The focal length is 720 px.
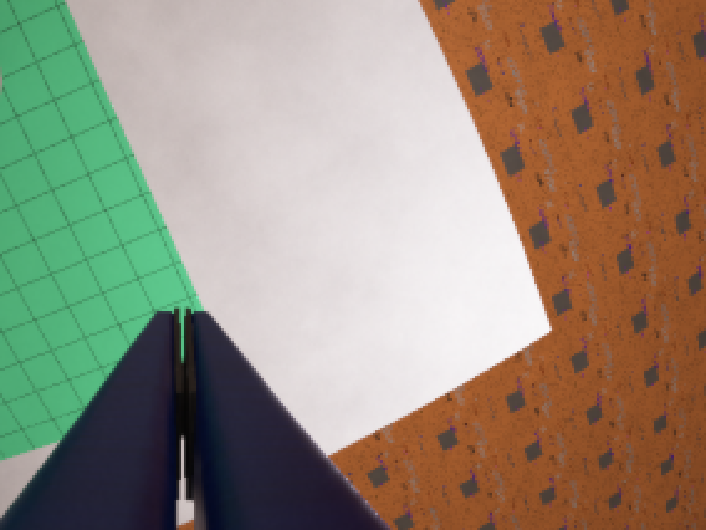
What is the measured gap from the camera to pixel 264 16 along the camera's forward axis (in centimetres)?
39.9

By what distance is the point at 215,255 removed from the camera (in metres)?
0.446

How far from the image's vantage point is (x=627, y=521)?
5.851 ft

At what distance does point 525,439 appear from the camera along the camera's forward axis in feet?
5.095

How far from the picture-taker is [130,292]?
440 mm
